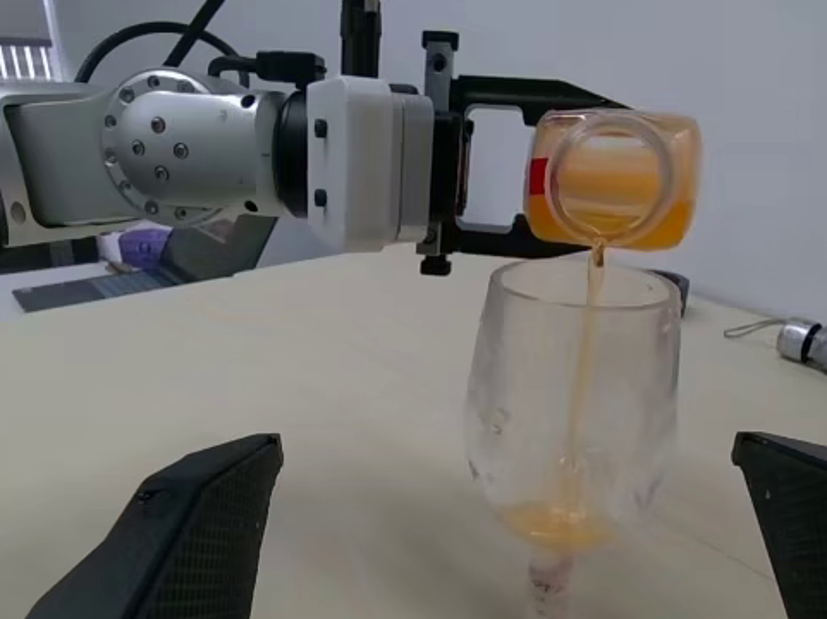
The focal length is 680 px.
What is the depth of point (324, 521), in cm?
38.0
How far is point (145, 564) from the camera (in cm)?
6.4
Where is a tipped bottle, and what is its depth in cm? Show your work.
Pixel: (614, 181)
Edge pixels: (528, 172), (697, 186)
Size in the image = sqrt((697 - 528)^2 + (186 - 172)^2) = 170 px
Physical size ≈ 5.1 cm
Depth = focal length * physical size / size in the image = 680 * 5.1 / 170 = 20.4 cm
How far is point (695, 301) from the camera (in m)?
0.711
